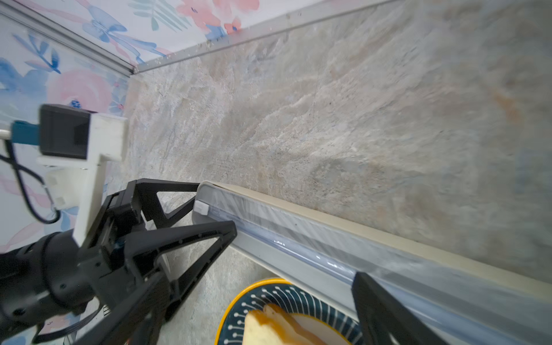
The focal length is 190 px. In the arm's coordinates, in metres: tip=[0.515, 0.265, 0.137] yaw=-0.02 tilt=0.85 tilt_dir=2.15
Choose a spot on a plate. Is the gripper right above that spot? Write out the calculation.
Plate: pixel (320, 319)
Going straight down, the gripper lands at: (308, 260)
Gap right in the image ~ -0.010 m, after correcting for the viewing angle (in raw pixels, the point is right of the landing spot)
Gap up in the image ~ -0.057 m
Image right, in the arm's axes = (cos(yaw), sin(yaw)) = (cos(-0.02), sin(-0.02)) = (1.000, -0.020)
Image up, in the arm's axes = (-sin(yaw), cos(yaw)) = (0.020, 1.000)
Move = gap right * image right + gap up * image up = -0.010 * (1.000, -0.020) + (-0.057) * (0.020, 1.000) = (-0.011, -0.057) m
Target = tip + move = (0.515, 0.265) + (-0.011, -0.057) = (0.504, 0.208) m
Length of the move = sqrt((-0.011)**2 + (-0.057)**2) = 0.058 m
Lined up (within 0.02 m)? 0.058 >= 0.02, so no
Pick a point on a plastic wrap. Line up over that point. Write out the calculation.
Plastic wrap: pixel (484, 313)
Going straight down, the gripper lands at: (308, 260)
Gap right in the image ~ 0.088 m
Gap up in the image ~ -0.012 m
Image right, in the arm's axes = (cos(yaw), sin(yaw)) = (cos(-0.02), sin(-0.02)) = (1.000, -0.020)
Image up, in the arm's axes = (-sin(yaw), cos(yaw)) = (0.020, 1.000)
Move = gap right * image right + gap up * image up = 0.088 * (1.000, -0.020) + (-0.012) * (0.020, 1.000) = (0.088, -0.014) m
Target = tip + move = (0.515, 0.265) + (0.088, -0.014) = (0.603, 0.251) m
Length of the move = sqrt(0.088**2 + (-0.014)**2) = 0.089 m
Lined up before moving (within 0.02 m)? 0.089 >= 0.02, so no
